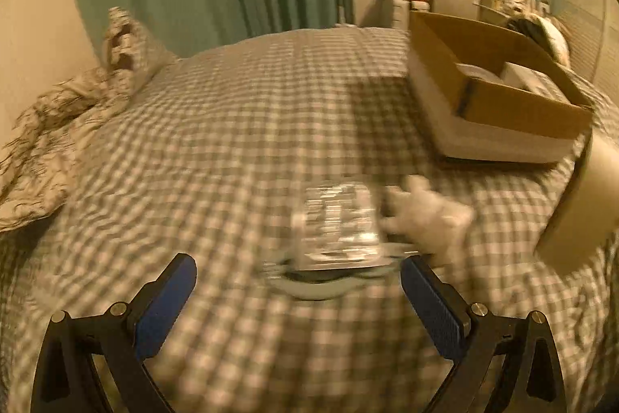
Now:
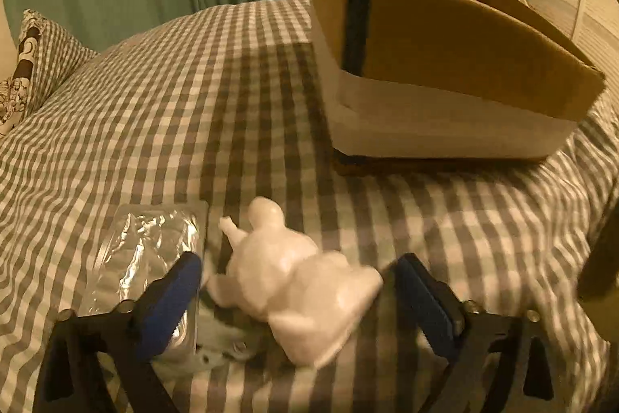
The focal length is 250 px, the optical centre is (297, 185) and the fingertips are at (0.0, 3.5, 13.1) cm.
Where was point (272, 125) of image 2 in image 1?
[395, 137]
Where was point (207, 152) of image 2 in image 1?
[356, 150]
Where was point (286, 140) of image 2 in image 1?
[408, 147]
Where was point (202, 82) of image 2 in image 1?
[333, 100]
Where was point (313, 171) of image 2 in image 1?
[426, 166]
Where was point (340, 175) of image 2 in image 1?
[440, 169]
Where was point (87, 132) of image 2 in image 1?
[233, 126]
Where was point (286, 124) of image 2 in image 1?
[405, 137]
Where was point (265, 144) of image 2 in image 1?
[393, 148]
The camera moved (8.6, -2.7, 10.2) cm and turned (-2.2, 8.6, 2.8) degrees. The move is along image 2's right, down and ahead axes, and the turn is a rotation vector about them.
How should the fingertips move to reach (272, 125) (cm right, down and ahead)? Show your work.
Same point in image 1: (395, 137)
Lens distortion: too large to triangulate
Estimated depth ≈ 17.4 cm
Right of the camera = (x − centre x) × depth / focal length = (272 − 297) × 17.4 / 250 = -1.7 cm
Down from the camera = (y − centre y) × depth / focal length = (125 − 185) × 17.4 / 250 = -4.2 cm
From the fingertips = (right, down, depth) − fingertips = (-1.7, -4.2, 17.4) − (0.0, 3.5, 13.1) = (-1.7, -7.7, 4.3) cm
Is that point where the fingertips would close? no
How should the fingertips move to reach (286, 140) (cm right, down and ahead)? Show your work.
Same point in image 1: (408, 147)
Lens distortion: too large to triangulate
Estimated depth ≈ 16.5 cm
Right of the camera = (x − centre x) × depth / focal length = (286 − 297) × 16.5 / 250 = -0.7 cm
Down from the camera = (y − centre y) × depth / focal length = (140 − 185) × 16.5 / 250 = -3.0 cm
From the fingertips = (right, down, depth) − fingertips = (-0.7, -3.0, 16.5) − (0.0, 3.5, 13.1) = (-0.7, -6.5, 3.4) cm
Is that point where the fingertips would close? no
